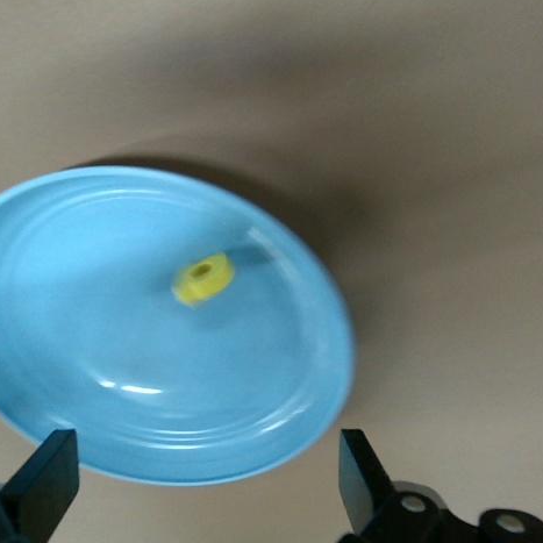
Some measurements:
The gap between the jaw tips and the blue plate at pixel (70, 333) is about 114mm.
